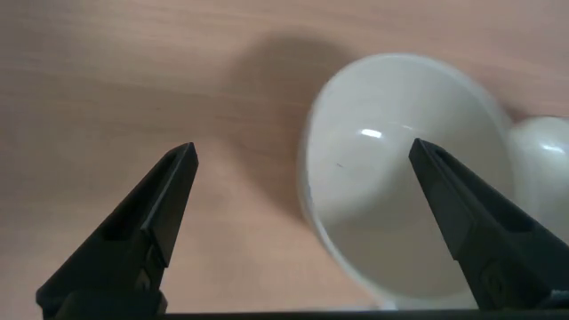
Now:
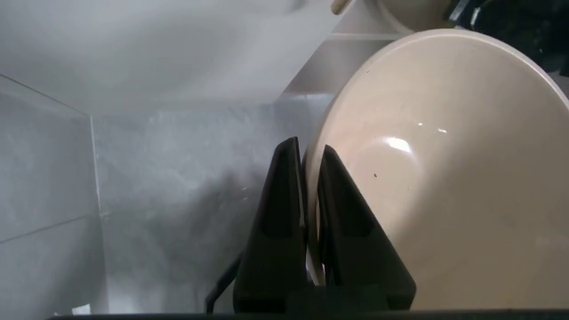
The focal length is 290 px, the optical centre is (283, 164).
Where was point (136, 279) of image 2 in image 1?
out of view
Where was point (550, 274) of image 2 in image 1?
out of view
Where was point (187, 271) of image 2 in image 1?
out of view
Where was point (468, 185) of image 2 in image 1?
out of view
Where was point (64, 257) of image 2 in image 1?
out of view
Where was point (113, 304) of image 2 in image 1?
out of view
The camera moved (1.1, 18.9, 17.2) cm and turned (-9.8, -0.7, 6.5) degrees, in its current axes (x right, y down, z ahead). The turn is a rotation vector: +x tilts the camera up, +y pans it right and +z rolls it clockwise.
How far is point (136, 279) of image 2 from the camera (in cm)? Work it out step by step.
Match in image 1: out of view, so can't triangulate
Depth by eye ≈ 71.5 cm
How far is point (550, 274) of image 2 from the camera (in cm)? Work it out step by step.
Match in image 1: out of view, so can't triangulate
Depth by eye ≈ 13.6 cm
